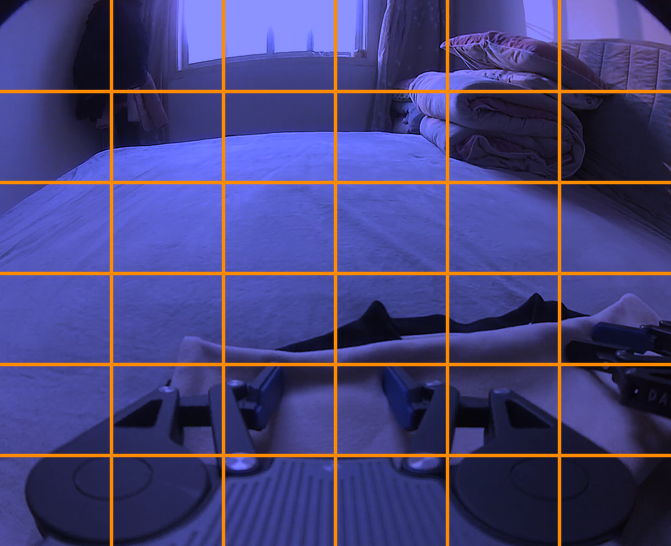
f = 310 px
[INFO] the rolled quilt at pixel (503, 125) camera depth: 69.5 cm
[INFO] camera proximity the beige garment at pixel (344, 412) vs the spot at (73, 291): the beige garment at pixel (344, 412)
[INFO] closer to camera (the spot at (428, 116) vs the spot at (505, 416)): the spot at (505, 416)
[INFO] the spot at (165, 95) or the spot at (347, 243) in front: the spot at (347, 243)
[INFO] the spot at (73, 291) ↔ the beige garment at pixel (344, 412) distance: 29.6 cm
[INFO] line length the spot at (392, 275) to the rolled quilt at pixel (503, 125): 76.2 cm
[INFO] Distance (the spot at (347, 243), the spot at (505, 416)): 26.7 cm
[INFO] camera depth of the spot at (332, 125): 204.7 cm
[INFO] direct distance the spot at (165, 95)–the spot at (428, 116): 185.5 cm
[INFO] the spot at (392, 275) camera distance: 27.5 cm
